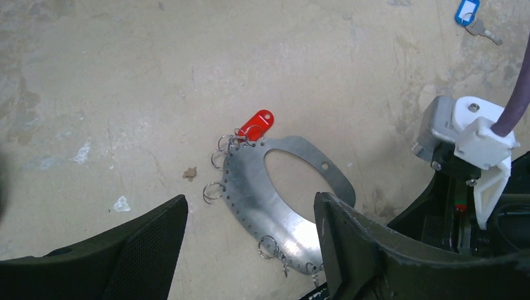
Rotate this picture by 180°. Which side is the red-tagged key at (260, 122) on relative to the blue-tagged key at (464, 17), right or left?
right
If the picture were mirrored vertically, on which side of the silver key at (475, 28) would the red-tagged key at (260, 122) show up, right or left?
left
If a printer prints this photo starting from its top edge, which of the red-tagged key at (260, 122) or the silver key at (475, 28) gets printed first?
the silver key
